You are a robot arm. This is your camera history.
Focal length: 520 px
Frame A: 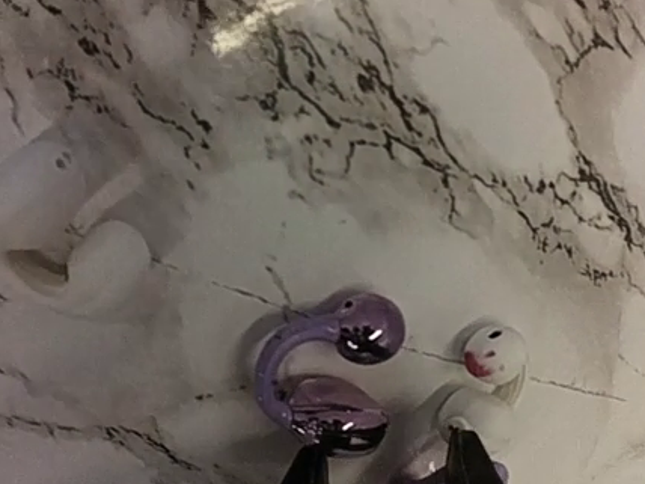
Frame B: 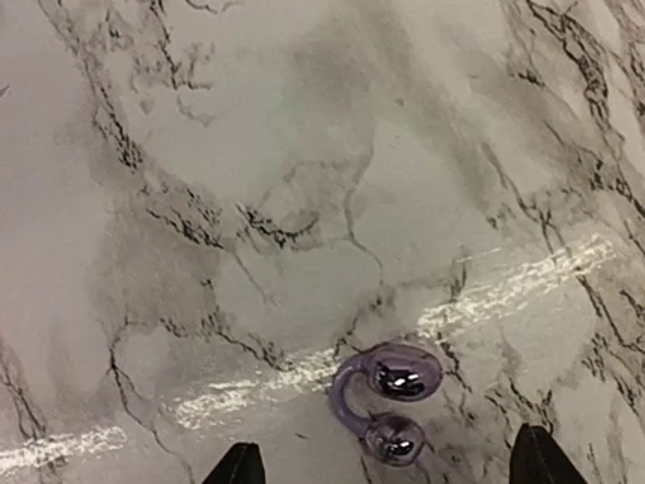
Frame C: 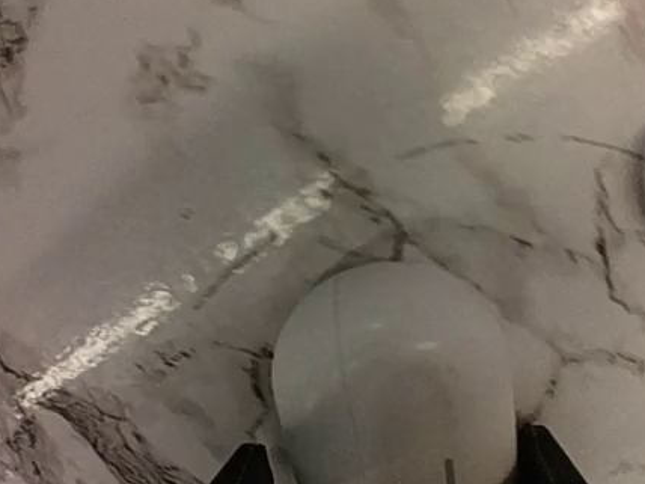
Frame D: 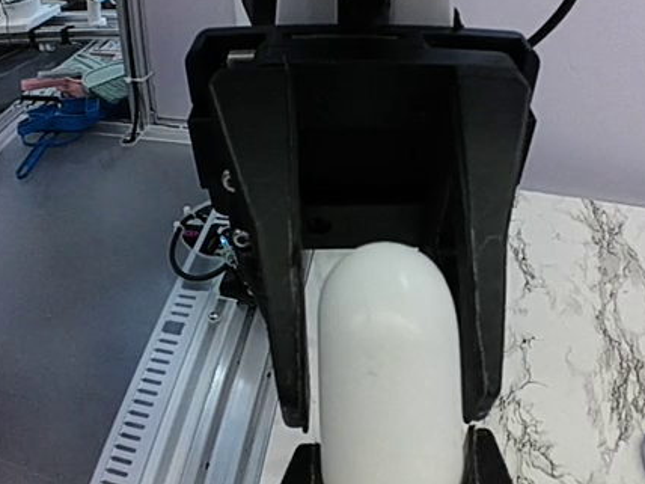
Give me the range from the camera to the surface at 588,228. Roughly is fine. 59 cm.
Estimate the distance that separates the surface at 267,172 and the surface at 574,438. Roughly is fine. 40 cm.
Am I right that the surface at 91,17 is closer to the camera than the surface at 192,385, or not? No.
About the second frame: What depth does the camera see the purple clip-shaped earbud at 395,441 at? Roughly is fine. 13 cm.
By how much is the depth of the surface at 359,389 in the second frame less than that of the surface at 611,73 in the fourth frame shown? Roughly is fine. 46 cm.
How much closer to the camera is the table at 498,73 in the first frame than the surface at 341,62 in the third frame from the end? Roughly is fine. 5 cm.
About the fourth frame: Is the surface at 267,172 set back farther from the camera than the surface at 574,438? No.
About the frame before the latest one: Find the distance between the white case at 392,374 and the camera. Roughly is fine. 8 cm.
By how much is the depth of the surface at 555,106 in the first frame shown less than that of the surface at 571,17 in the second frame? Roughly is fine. 4 cm.
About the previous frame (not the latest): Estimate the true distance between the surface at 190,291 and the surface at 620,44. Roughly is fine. 9 cm.
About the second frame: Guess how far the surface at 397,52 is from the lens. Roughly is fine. 14 cm.
